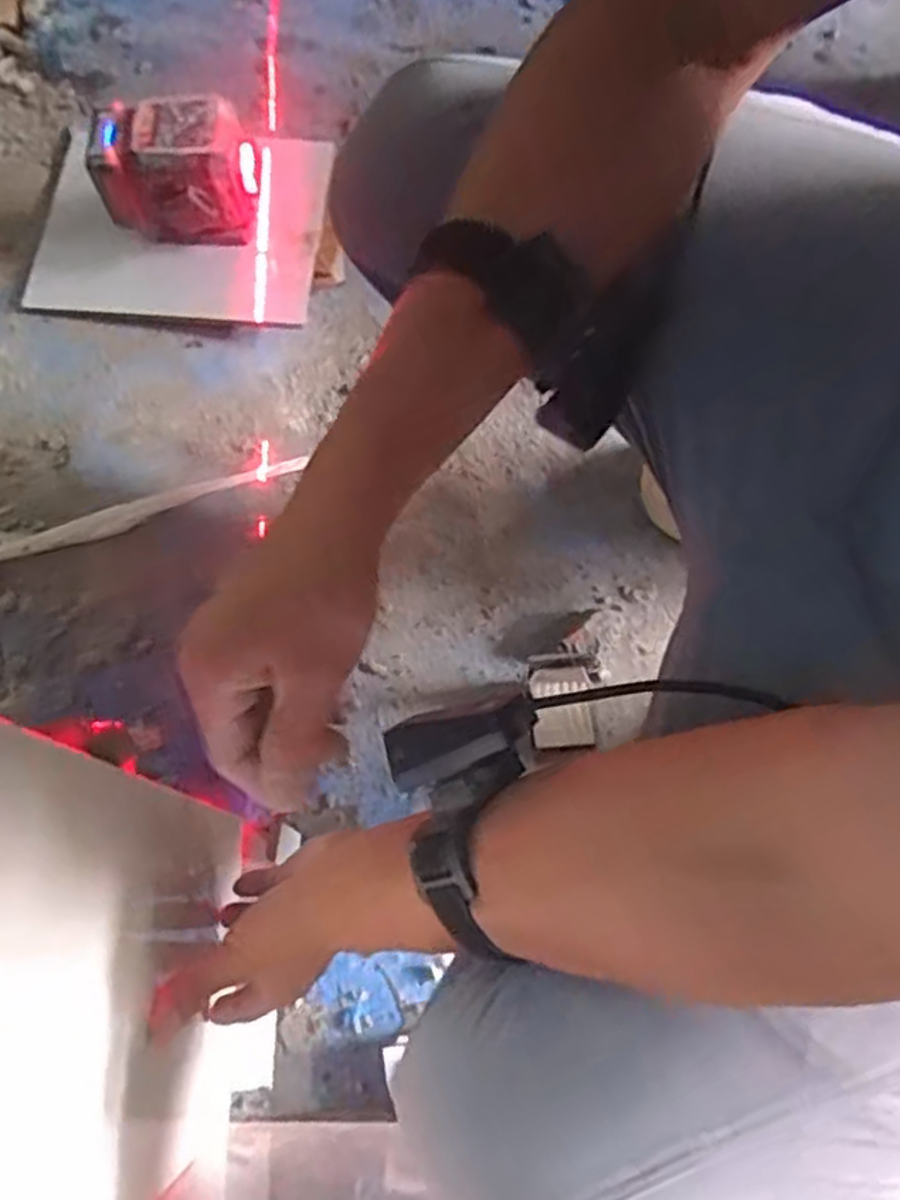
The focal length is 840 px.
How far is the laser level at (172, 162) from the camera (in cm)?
79.0
